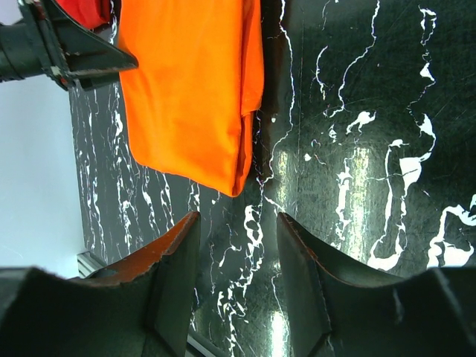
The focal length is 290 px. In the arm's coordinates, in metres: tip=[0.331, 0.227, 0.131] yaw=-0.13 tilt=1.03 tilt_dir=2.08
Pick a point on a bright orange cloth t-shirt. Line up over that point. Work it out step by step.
Bright orange cloth t-shirt: pixel (194, 91)
Going straight down, the gripper lands at: (342, 193)
Error right in the image ≈ -0.142 m
Error up in the image ≈ 0.094 m
Image right, in the arm's axes = (cos(yaw), sin(yaw)) = (cos(-0.13), sin(-0.13)) = (0.992, -0.130)
Image up, in the arm's axes = (-sin(yaw), cos(yaw)) = (0.130, 0.992)
Move = error right · image right + error up · image up = -0.142 · (0.992, -0.130) + 0.094 · (0.130, 0.992) = (-0.129, 0.112) m
Target = tip + move = (0.331, 0.227) + (-0.129, 0.112) = (0.202, 0.339) m
Length of the move = √((-0.129)² + 0.112²) = 0.171 m
Already lined up (within 0.02 m)? 0.171 ≥ 0.02, so no
